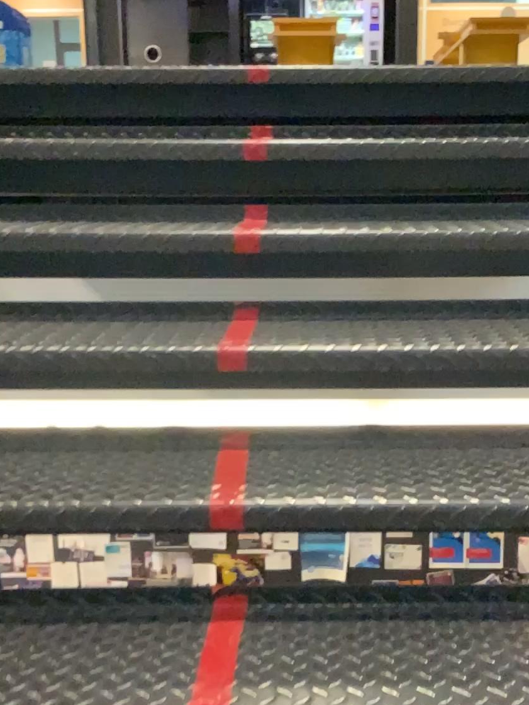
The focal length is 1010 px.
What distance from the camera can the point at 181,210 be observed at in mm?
2230

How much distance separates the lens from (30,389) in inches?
70.5

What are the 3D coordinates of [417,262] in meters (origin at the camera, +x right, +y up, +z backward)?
(0.31, 0.18, -2.05)

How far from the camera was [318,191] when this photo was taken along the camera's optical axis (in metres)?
2.26

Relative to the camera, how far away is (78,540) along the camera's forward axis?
143 centimetres

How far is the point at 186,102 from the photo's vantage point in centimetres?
255

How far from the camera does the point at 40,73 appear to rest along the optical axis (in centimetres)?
259

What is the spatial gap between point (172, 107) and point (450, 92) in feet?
2.25

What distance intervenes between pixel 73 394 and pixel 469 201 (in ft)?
3.21

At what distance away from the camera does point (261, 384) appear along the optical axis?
1793 mm

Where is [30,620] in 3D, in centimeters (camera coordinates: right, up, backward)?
(-33, -38, -143)

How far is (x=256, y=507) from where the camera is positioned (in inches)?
56.2

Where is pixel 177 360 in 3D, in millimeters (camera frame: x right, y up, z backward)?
(-149, -16, -1738)

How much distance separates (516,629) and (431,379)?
50 centimetres

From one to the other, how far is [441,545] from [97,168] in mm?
1323

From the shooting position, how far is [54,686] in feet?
4.05

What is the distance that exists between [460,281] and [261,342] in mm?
491
